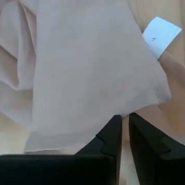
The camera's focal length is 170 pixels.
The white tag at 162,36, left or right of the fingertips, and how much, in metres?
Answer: right by 0.036 metres
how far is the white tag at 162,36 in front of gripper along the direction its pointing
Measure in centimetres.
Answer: 5.8 centimetres
